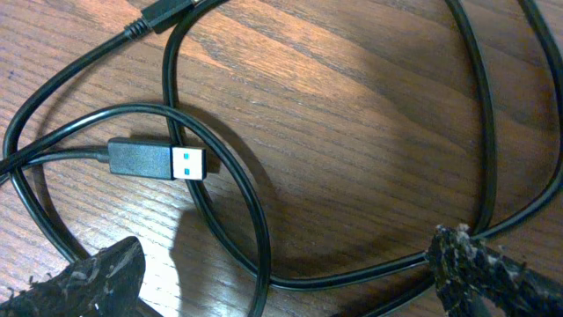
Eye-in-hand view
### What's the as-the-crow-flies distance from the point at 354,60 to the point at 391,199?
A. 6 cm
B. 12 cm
A.

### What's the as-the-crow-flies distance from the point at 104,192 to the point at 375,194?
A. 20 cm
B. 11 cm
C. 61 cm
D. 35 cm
B.

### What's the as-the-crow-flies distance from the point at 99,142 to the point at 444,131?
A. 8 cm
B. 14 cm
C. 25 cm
B.

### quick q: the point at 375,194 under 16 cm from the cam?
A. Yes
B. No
A.

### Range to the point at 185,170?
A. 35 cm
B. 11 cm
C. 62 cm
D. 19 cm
B.

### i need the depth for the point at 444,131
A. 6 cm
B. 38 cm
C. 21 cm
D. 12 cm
D.

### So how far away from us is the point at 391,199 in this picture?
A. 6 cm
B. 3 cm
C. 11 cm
C.

